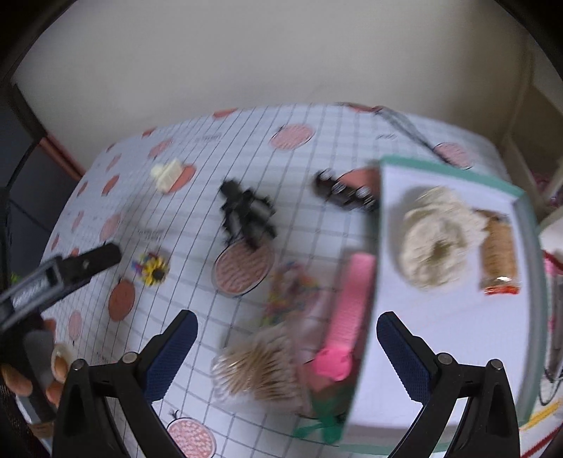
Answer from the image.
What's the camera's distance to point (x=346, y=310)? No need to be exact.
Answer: about 0.16 metres
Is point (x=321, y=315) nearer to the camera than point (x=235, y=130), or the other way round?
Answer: point (x=321, y=315)
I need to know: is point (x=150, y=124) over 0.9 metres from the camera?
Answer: no
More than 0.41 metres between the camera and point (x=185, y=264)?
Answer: no
